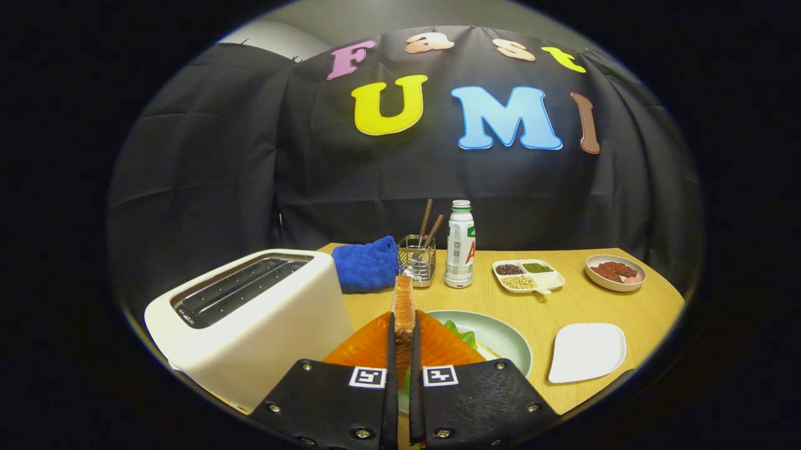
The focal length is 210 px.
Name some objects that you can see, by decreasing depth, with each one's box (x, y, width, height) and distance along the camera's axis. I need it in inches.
1. yellow letter: [352, 75, 75, 61], 26.6 in
2. blue letter: [451, 86, 112, 63], 19.2 in
3. blue towel: [332, 236, 67, 58], 16.8 in
4. white bottle: [444, 200, 32, 88], 15.9 in
5. white divided dish: [492, 259, 73, 35], 14.5 in
6. light green plate: [399, 310, 134, 104], 9.4 in

